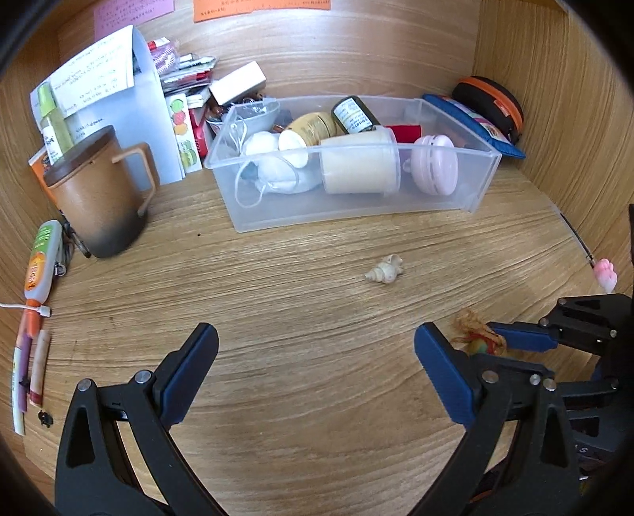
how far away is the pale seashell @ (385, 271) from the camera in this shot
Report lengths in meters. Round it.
Roughly 0.16 metres from the viewpoint.
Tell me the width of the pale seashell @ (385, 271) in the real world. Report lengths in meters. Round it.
It measures about 0.02 metres.
